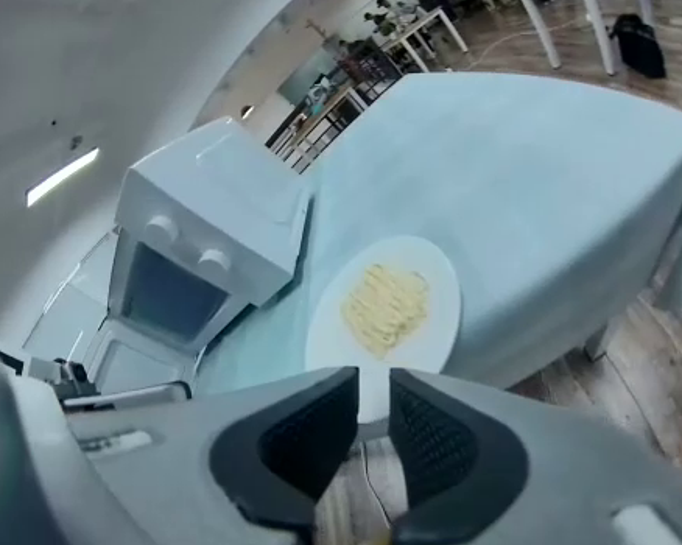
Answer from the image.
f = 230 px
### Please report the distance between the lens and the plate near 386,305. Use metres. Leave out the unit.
0.175

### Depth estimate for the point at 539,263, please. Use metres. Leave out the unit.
0.105

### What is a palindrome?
It is a word or phrase that reads the same forwards and backwards.

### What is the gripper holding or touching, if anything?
The edge of a white plate

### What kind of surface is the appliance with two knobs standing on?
A table with a light blue cover

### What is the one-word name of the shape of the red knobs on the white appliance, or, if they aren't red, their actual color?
White

